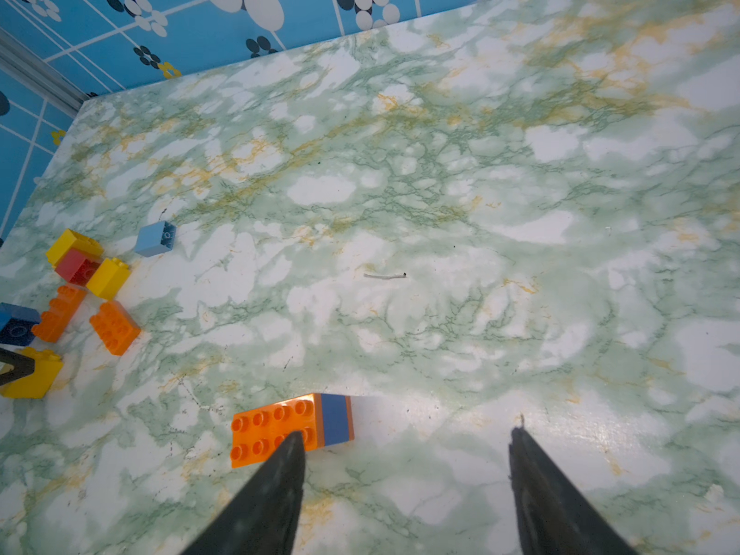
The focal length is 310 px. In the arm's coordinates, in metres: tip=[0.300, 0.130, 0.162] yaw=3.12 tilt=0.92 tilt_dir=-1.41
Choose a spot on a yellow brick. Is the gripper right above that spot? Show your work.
Yellow brick: at (105, 284)
Going straight down, the gripper lands at: (454, 437)
Offset right in the picture ≈ -0.386 m
Offset up in the picture ≈ 0.143 m
Picture right, in the arm's axes = (cos(yaw), sin(yaw)) = (cos(3.12), sin(3.12)) = (-1.000, 0.022)
Picture up, in the arm's axes = (-sin(yaw), cos(yaw)) = (-0.022, -1.000)
Move = offset right · picture right + offset up · picture up = -0.386 · (-1.000, 0.022) + 0.143 · (-0.022, -1.000) = (0.383, -0.151) m
Target = tip + move = (0.300, 0.130) + (0.383, -0.151) = (0.683, -0.021) m
Length of the move = √(0.383² + (-0.151)²) = 0.412 m
Lined up (within 0.02 m)? 0.412 ≥ 0.02, so no
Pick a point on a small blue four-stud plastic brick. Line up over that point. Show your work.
Small blue four-stud plastic brick: at (157, 234)
Going straight down, the gripper lands at: (454, 437)
Offset right in the picture ≈ -0.329 m
Offset up in the picture ≈ 0.195 m
Picture right, in the arm's axes = (cos(yaw), sin(yaw)) = (cos(3.12), sin(3.12)) = (-1.000, 0.022)
Picture up, in the arm's axes = (-sin(yaw), cos(yaw)) = (-0.022, -1.000)
Move = offset right · picture right + offset up · picture up = -0.329 · (-1.000, 0.022) + 0.195 · (-0.022, -1.000) = (0.325, -0.202) m
Target = tip + move = (0.300, 0.130) + (0.325, -0.202) = (0.625, -0.072) m
Length of the move = √(0.325² + (-0.202)²) = 0.383 m
Lined up before moving (within 0.02 m)? 0.383 ≥ 0.02, so no
